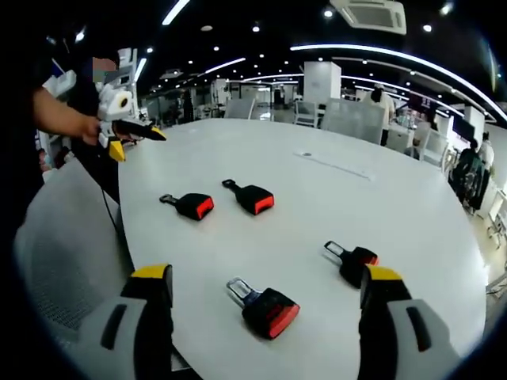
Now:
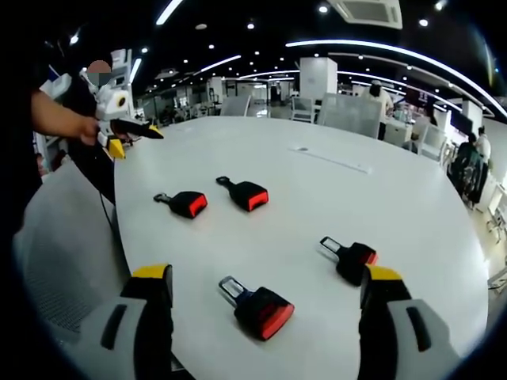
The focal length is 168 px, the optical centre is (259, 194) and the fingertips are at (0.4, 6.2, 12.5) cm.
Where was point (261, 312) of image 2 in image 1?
[268, 312]
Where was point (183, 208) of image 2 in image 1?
[190, 210]
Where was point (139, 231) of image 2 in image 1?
[144, 232]
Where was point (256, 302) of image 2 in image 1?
[263, 303]
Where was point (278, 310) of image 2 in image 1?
[284, 310]
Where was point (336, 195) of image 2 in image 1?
[339, 201]
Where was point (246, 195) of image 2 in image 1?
[253, 199]
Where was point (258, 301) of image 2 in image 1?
[265, 301]
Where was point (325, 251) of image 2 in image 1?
[330, 255]
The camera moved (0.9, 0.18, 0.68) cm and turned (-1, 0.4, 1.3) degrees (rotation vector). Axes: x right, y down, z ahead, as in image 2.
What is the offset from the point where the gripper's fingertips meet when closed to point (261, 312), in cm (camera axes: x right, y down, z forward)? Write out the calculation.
Same point in image 1: (268, 312)
Lens distortion: too large to triangulate
Estimated depth ≈ 13.1 cm
Right of the camera ≈ 0.2 cm
Down from the camera ≈ 11.3 cm
From the fingertips = (right, down, depth) - fingertips = (0.2, 11.3, 13.1) - (0.4, 6.2, 12.5) = (-0.2, 5.1, 0.6) cm
Would the fingertips close on that exact spot? no
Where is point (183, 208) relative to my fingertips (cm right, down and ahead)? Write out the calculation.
Same point in image 1: (190, 210)
Lens distortion: small
Corrected for the turn = (190, 210) rotated by (1, -0.4, -1.3) degrees = (189, 209)
Shift in x = 189 - 183 = 6 px, too small to triangulate
Estimated depth ≈ 28.1 cm
Right of the camera ≈ -13.7 cm
Down from the camera ≈ 2.6 cm
From the fingertips = (right, down, depth) - fingertips = (-13.7, 2.6, 28.1) - (0.4, 6.2, 12.5) = (-14.1, -3.6, 15.6) cm
Would the fingertips close on that exact spot? no
